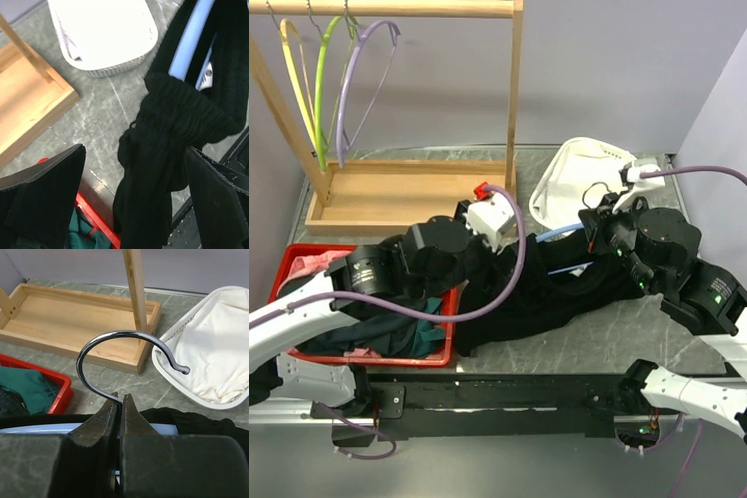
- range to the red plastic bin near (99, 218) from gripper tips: 29.5 cm.
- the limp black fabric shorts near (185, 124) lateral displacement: 3.4 cm right.
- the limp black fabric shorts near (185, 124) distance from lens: 13.4 cm.
